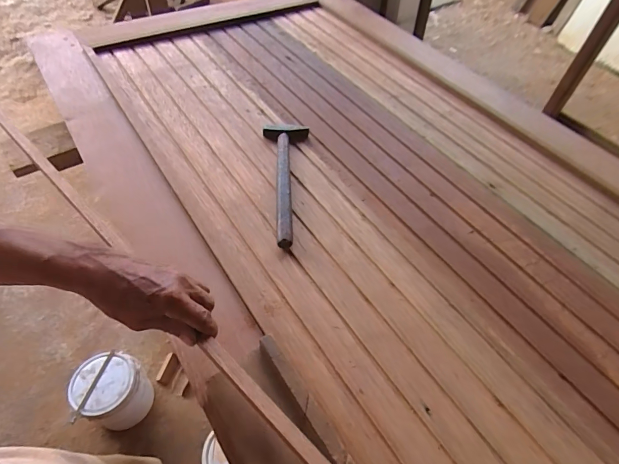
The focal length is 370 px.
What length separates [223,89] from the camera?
2.727 ft

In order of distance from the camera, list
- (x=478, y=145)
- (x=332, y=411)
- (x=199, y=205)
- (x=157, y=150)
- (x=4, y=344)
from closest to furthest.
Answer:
(x=332, y=411) → (x=199, y=205) → (x=157, y=150) → (x=478, y=145) → (x=4, y=344)

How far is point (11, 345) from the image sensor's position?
1.290m

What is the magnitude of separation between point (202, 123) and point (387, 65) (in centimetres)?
49.0

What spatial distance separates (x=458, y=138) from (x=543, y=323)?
1.333ft

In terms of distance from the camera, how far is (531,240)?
2.031ft

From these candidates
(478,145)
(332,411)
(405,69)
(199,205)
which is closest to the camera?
(332,411)

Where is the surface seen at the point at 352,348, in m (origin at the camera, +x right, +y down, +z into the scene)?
(0.056, 0.153, 0.487)

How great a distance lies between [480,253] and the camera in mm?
603

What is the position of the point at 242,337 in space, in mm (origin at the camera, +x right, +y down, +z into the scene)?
(-87, 137, 481)

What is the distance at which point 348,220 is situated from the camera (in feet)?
2.041

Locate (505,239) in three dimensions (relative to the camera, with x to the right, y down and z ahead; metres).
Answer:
(0.326, 0.013, 0.618)

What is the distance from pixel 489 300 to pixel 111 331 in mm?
1285

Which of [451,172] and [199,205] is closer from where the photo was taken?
[199,205]

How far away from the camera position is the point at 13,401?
1177 millimetres

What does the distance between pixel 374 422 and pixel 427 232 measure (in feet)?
1.023

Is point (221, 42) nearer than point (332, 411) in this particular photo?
No

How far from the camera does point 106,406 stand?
1.019 meters

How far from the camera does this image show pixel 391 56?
3.060ft

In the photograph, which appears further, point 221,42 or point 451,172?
point 221,42

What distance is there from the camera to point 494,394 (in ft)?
1.527

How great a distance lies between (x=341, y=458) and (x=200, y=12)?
46.82 inches

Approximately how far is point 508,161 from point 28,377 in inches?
60.84
